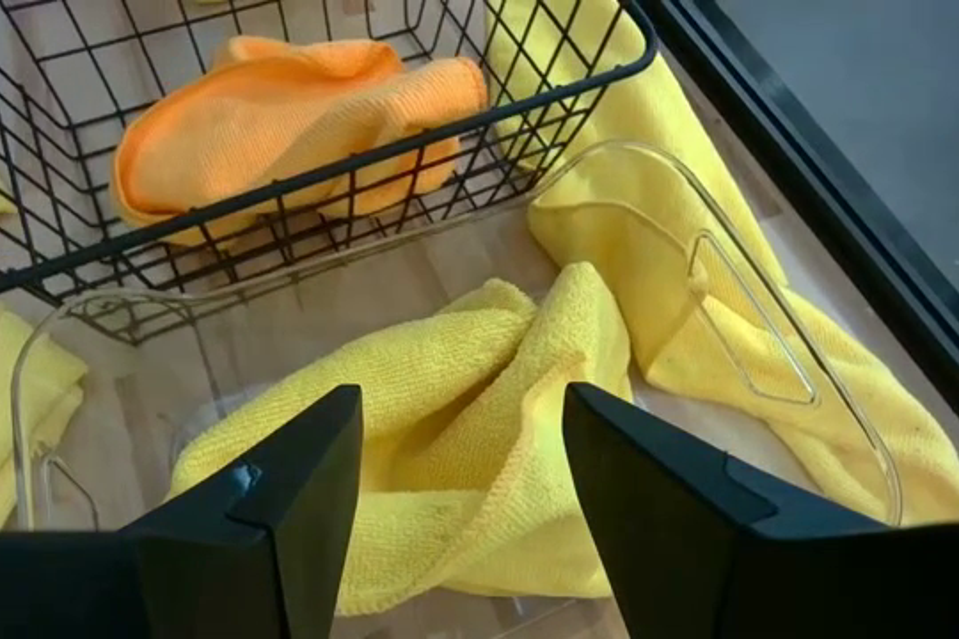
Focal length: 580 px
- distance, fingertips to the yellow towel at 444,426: 11 cm
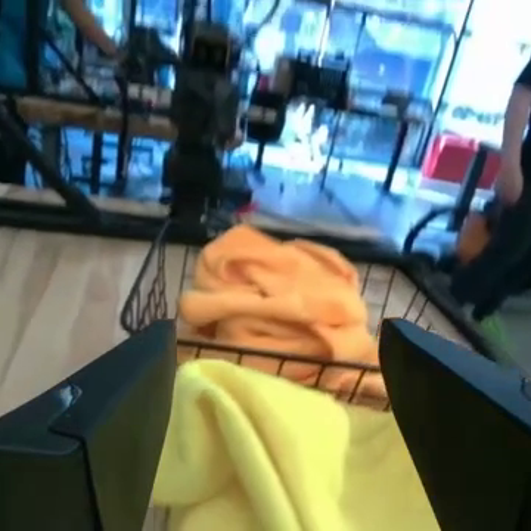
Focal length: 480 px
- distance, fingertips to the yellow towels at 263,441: 13 cm
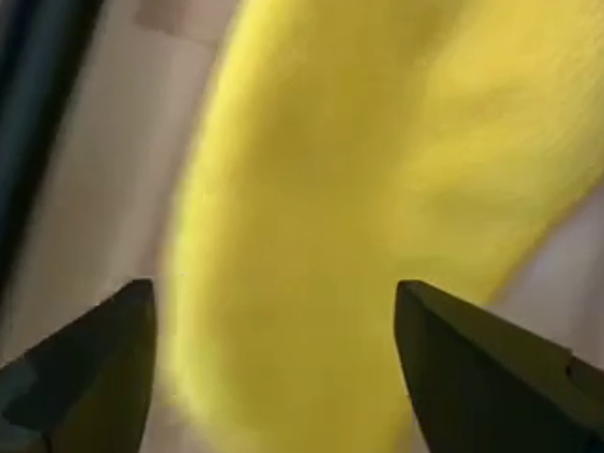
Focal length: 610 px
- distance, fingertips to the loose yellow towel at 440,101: 6 cm
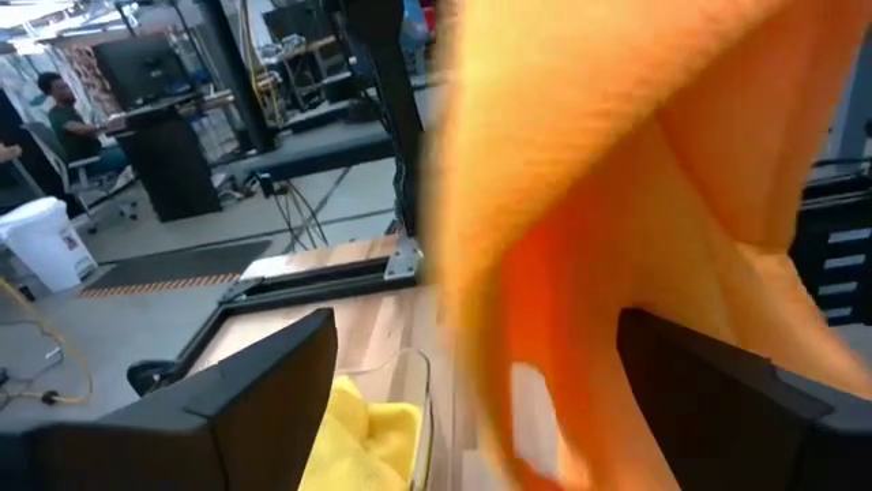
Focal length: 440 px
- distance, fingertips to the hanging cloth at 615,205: 4 cm
